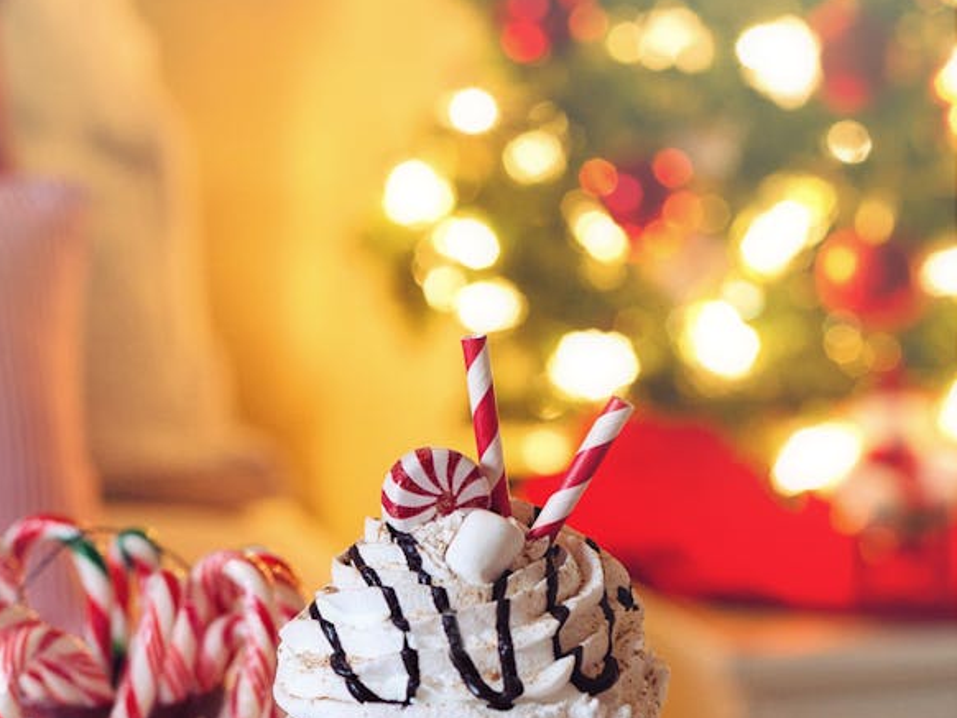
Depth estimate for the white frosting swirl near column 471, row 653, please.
Roughly 0.75 meters
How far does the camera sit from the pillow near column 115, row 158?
Roughly 1.78 meters
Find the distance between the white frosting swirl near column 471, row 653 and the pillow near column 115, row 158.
Roughly 1.08 meters
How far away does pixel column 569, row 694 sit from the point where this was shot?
Roughly 0.75 meters
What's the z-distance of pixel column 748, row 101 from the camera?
Roughly 1.74 meters
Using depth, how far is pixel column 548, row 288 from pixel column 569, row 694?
Roughly 1.06 meters
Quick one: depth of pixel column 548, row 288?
Roughly 1.79 meters
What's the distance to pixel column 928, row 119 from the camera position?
Roughly 1.76 meters
